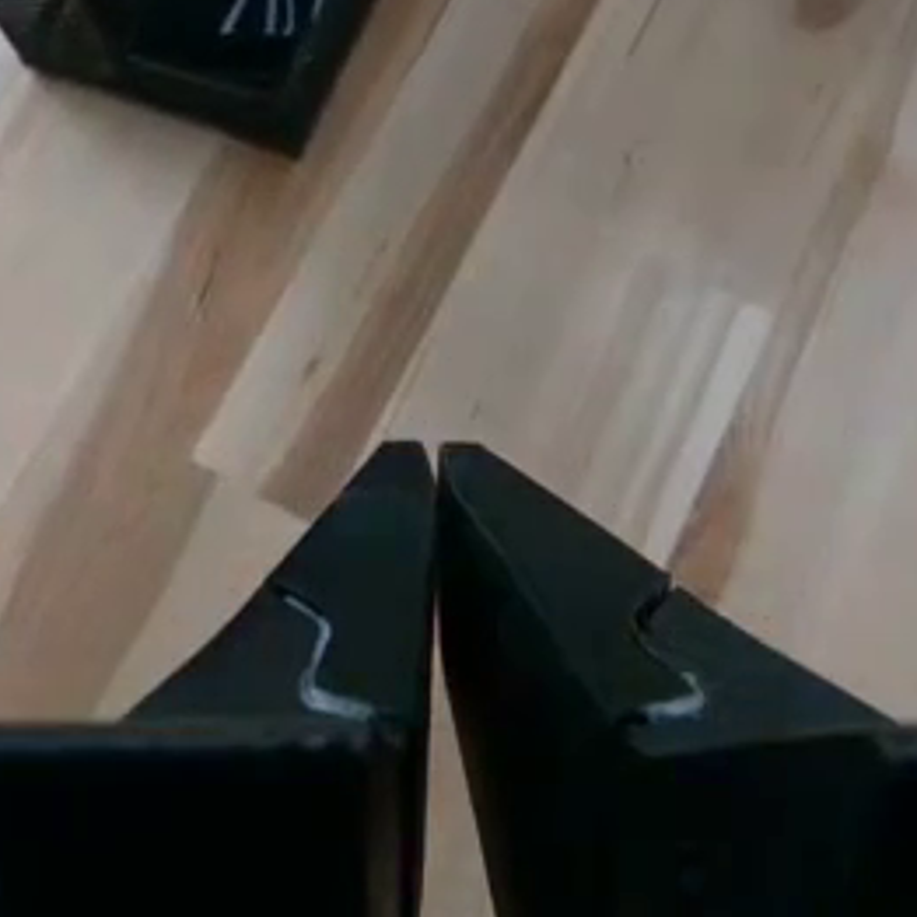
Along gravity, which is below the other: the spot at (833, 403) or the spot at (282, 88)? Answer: The spot at (833, 403).
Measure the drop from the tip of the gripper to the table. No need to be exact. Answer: 0.21 m.
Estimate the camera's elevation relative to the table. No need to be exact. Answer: 0.32 m.
